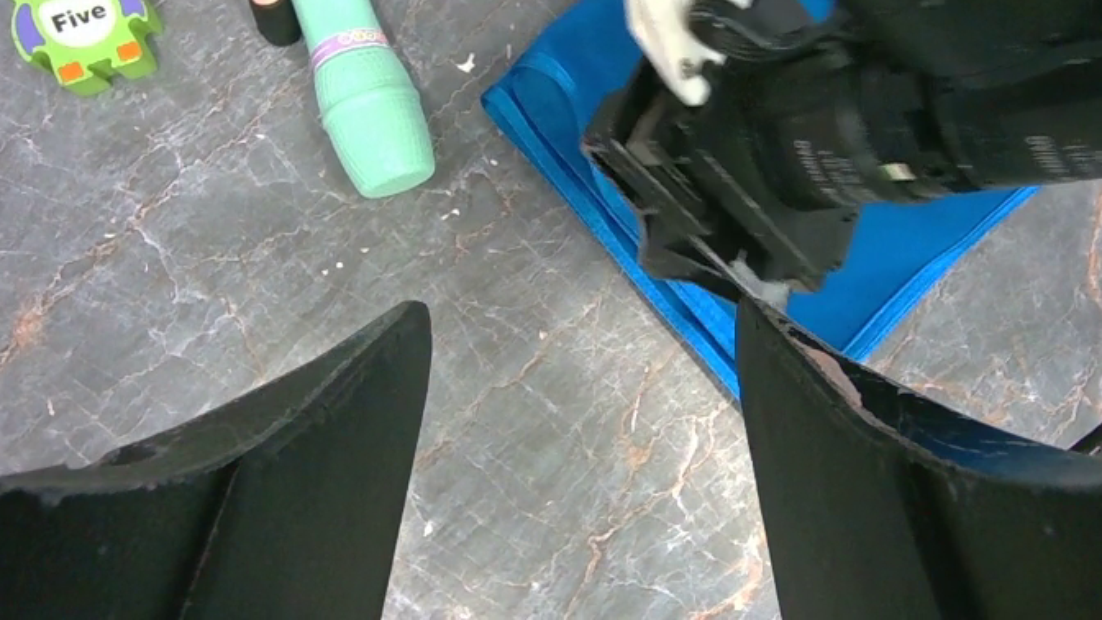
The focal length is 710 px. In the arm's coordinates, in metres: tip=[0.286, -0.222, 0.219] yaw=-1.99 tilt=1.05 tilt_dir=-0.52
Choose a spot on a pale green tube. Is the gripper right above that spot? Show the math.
Pale green tube: pixel (366, 95)
Where the gripper would land: (511, 330)
Gap right in the picture ≈ -0.068 m
Gap up in the picture ≈ 0.100 m
Picture right, in the arm's axes = (cos(yaw), sin(yaw)) = (cos(-1.99), sin(-1.99)) = (-0.407, -0.913)
Picture up, in the arm's axes = (-sin(yaw), cos(yaw)) = (0.913, -0.407)
Move = gap right × picture right + gap up × picture up = -0.068 × (-0.407, -0.913) + 0.100 × (0.913, -0.407) = (0.119, 0.021) m
Goal = tip + move = (0.286, -0.222) + (0.119, 0.021) = (0.405, -0.201) m
Distance to move = √(0.119² + 0.021²) = 0.121 m
Lined up (within 0.02 m)? 0.121 ≥ 0.02, so no
